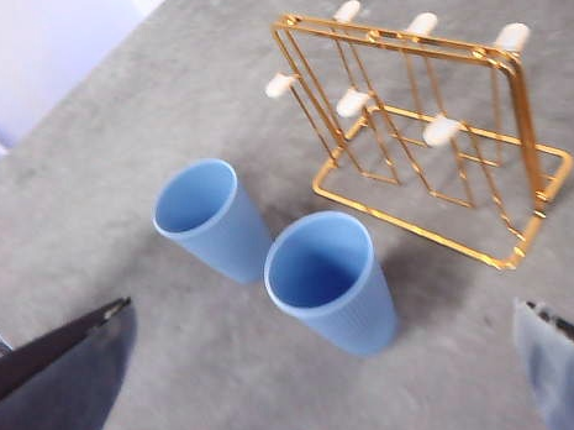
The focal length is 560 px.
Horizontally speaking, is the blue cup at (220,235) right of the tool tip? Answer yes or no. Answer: No.
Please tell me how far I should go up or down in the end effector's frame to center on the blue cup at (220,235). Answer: Down by 12.2 cm.
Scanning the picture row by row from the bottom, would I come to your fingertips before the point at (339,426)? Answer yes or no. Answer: No.
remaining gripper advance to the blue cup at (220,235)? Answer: About 31.7 cm.
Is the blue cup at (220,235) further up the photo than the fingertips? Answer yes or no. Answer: Yes.
